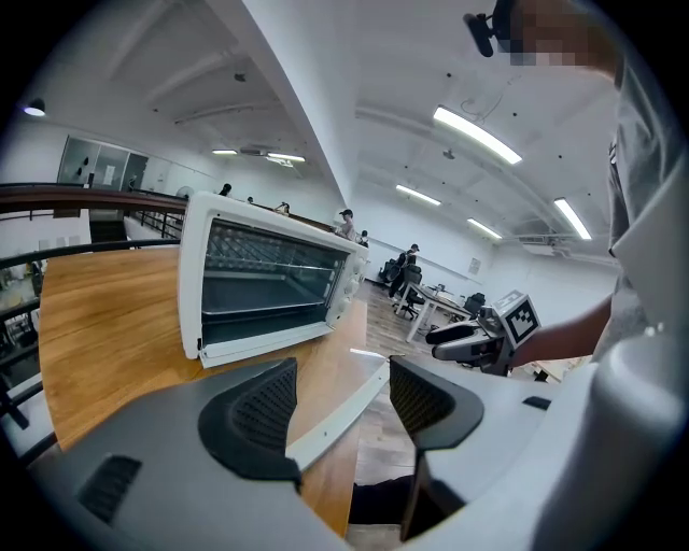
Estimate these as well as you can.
How far is the bar located at (x=346, y=405) to the spot at pixel (x=468, y=146)? (in feet)
If something is missing from the image, reply "not visible". Answer: 12.5 feet
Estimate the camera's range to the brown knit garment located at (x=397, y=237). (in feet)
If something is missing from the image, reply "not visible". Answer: not visible
The spot at pixel (x=459, y=239) to the spot at pixel (x=402, y=250), how far? (in feet) Answer: 6.8 feet
